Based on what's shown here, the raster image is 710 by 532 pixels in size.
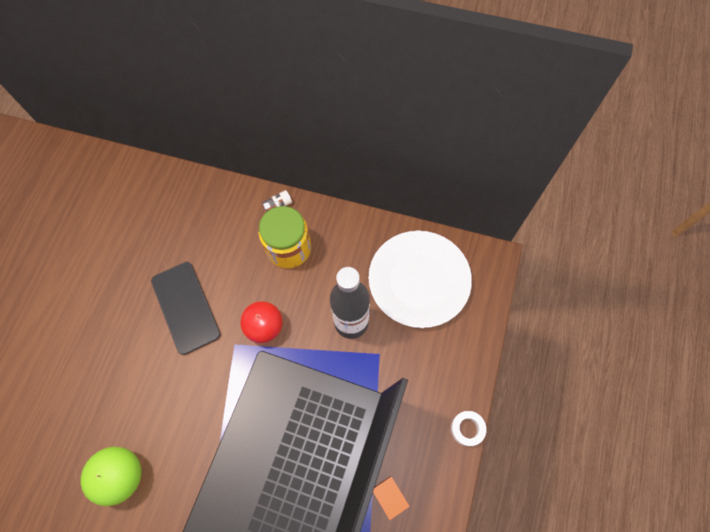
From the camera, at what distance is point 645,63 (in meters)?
2.089

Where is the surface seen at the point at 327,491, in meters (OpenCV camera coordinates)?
(-0.043, 0.347, 0.824)

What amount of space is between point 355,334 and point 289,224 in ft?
0.701

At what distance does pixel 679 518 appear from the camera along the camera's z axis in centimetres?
152.2

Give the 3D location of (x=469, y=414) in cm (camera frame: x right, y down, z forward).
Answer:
(18.2, 23.7, 85.6)

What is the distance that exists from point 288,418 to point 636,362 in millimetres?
1283

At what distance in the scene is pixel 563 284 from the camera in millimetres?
1774

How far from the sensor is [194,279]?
955 millimetres

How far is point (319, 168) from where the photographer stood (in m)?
1.125

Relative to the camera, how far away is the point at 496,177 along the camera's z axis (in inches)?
38.32

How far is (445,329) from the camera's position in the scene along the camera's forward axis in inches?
36.42

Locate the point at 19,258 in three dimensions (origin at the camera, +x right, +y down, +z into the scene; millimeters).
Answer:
(-614, -14, 984)

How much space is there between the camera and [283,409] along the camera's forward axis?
869mm

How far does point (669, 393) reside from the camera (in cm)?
164.5

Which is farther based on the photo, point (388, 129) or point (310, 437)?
point (388, 129)

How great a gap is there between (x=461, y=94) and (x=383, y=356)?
43.8cm

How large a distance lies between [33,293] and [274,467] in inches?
21.09

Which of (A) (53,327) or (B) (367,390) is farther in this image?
(A) (53,327)

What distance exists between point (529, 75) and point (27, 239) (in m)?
0.912

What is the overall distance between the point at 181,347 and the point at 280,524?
328 mm

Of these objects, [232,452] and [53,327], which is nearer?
[232,452]
